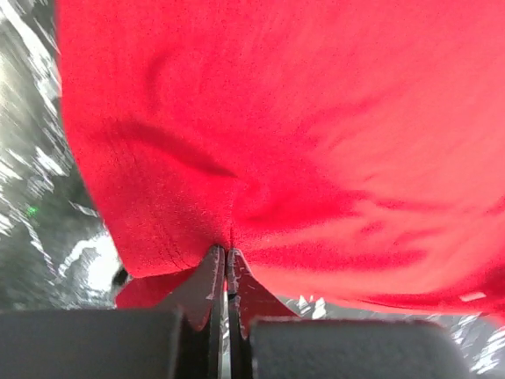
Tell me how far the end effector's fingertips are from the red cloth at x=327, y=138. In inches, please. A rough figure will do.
4 in
